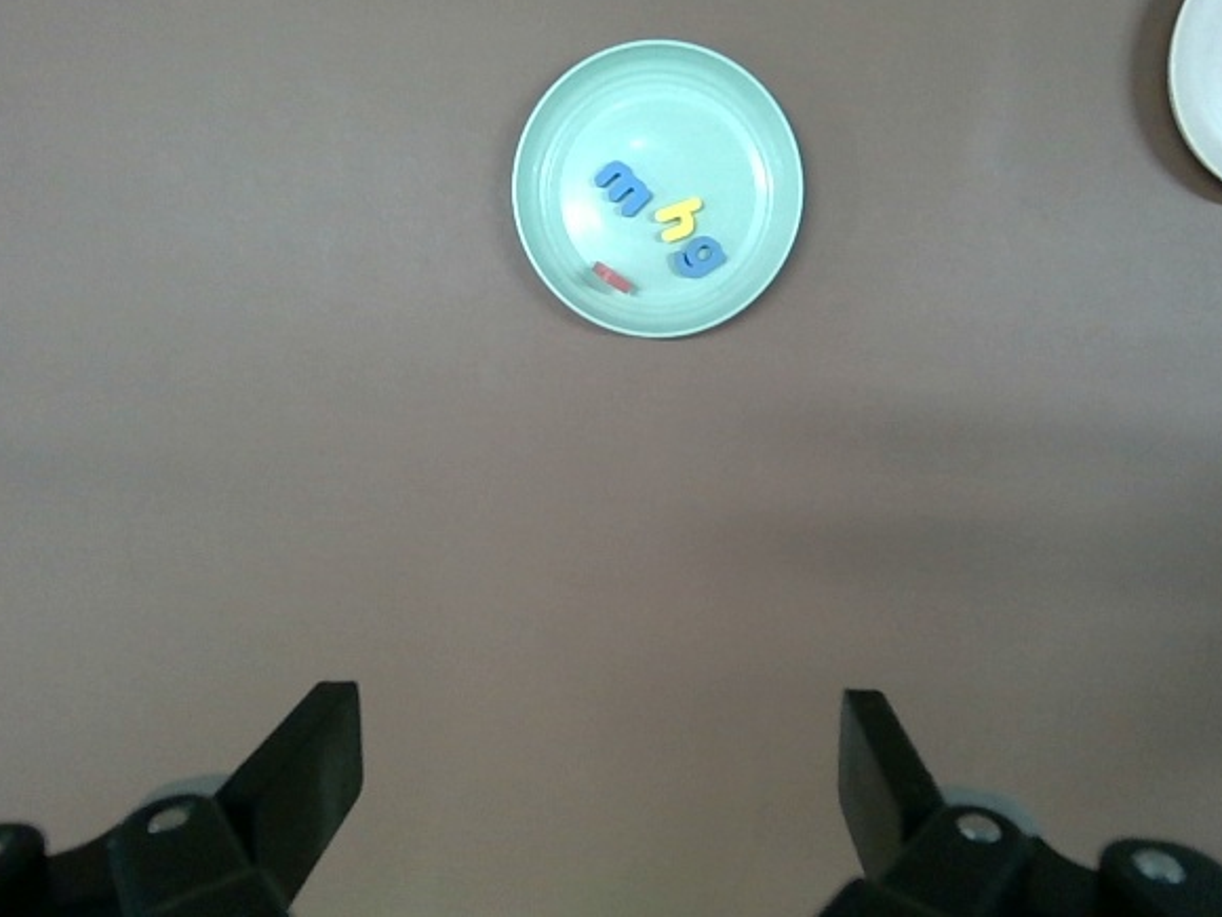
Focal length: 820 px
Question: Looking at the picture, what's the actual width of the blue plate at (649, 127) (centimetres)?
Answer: I'd say 19.9cm.

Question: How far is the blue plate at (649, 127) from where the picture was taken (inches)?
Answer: 22.6in or so.

